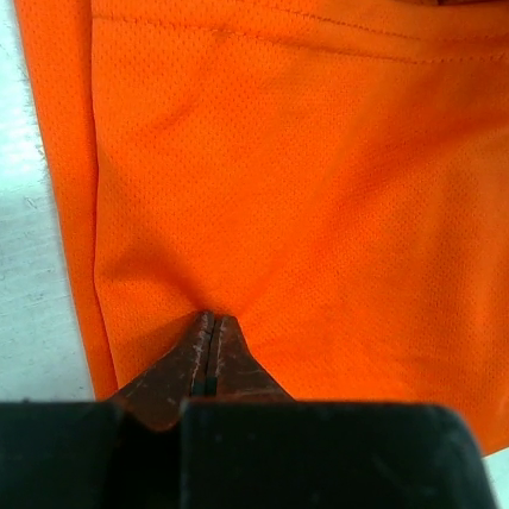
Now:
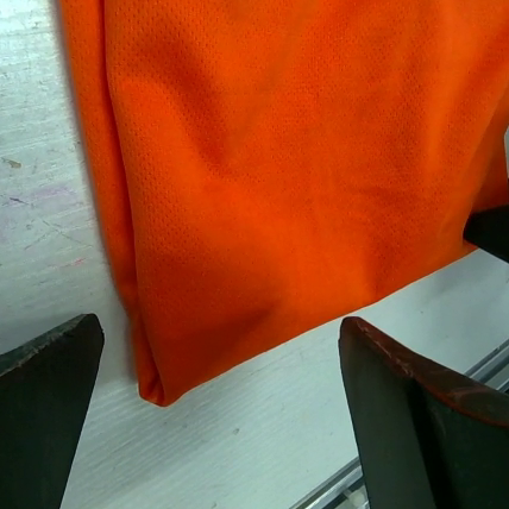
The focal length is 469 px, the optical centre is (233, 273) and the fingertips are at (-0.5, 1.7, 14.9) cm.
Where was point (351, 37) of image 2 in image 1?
[371, 213]
